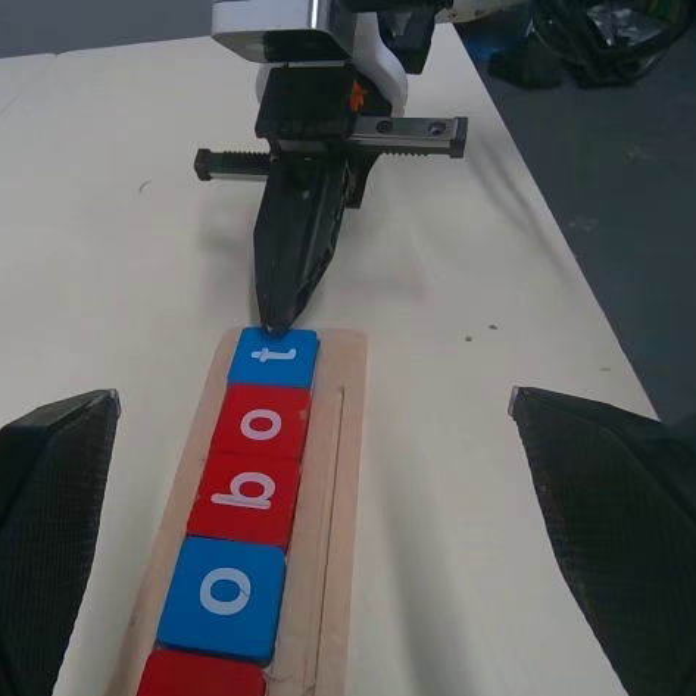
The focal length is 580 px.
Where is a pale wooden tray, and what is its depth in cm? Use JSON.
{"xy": [306, 670], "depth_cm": 14.7}
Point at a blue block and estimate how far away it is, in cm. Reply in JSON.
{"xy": [225, 595], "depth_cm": 15.8}
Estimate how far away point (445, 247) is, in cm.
27.9
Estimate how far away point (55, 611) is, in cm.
7.5
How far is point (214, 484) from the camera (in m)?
0.185
